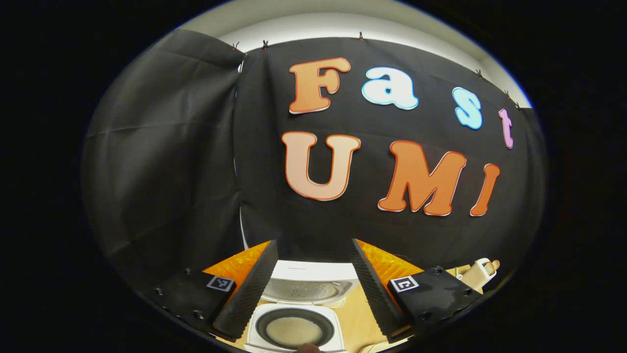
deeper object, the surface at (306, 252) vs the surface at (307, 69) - the surface at (306, 252)
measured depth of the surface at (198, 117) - 49 cm
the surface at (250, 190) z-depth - 82 cm
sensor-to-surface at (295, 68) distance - 60 cm
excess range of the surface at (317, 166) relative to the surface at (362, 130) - 10 cm
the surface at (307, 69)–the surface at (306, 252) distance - 109 cm
